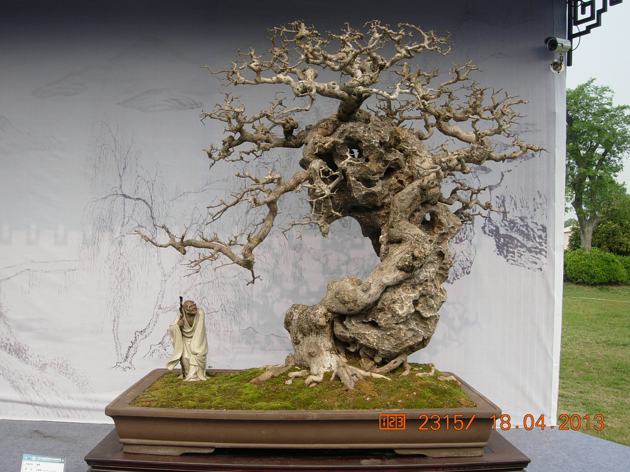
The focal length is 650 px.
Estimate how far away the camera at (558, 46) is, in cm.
350.0
